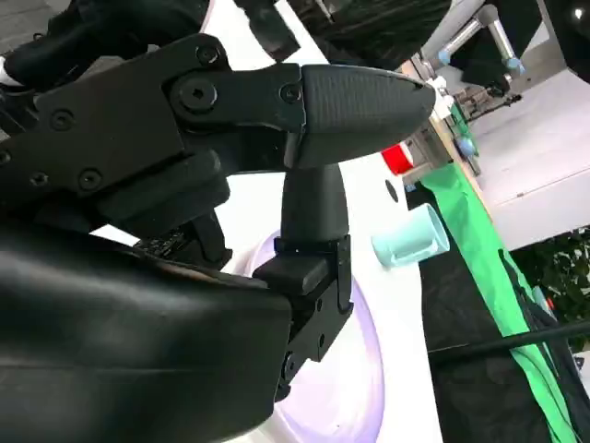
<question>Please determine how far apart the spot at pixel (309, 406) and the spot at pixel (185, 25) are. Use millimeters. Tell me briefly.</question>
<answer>The distance of the spot at pixel (309, 406) from the spot at pixel (185, 25) is about 774mm.</answer>
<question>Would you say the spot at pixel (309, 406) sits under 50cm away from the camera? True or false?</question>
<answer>true</answer>
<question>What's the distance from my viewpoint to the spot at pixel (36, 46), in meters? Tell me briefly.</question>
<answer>The distance from the camera to the spot at pixel (36, 46) is 0.765m.</answer>
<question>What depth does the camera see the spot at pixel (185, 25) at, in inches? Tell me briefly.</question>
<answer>Relative to the camera, the spot at pixel (185, 25) sits at a depth of 29.6in.</answer>
